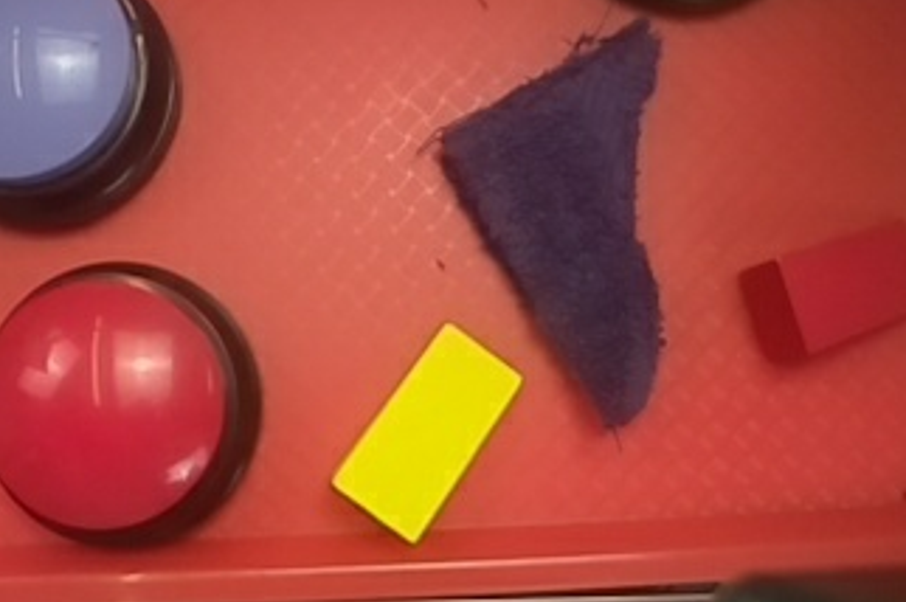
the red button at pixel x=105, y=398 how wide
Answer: 7.4 cm
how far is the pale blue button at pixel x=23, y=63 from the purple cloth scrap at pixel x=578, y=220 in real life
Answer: 17.4 cm
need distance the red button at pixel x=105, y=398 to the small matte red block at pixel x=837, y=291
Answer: 22.3 cm
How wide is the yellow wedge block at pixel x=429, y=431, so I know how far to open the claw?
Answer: 3.1 cm
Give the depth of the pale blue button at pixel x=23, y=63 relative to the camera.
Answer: 26.7 cm
